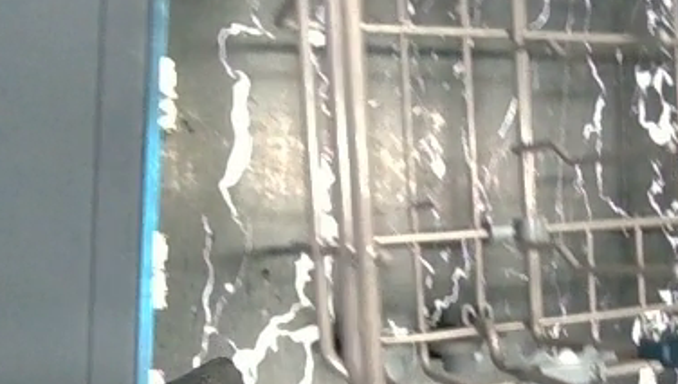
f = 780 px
Tell me which of pixel 633,114 and pixel 123,282 is more distant from the lens. -> Pixel 633,114 sits farther back.
Tell me which of pixel 403,204 and pixel 56,253 is more distant from the lens. -> Pixel 403,204 sits farther back.
Say the depth of pixel 246,327. -> About 35 centimetres from the camera.
So how far away from us is pixel 197,42 in this picture? -> Its depth is about 35 centimetres.
Quick one: depth of pixel 219,202? -> It's 35 centimetres away.
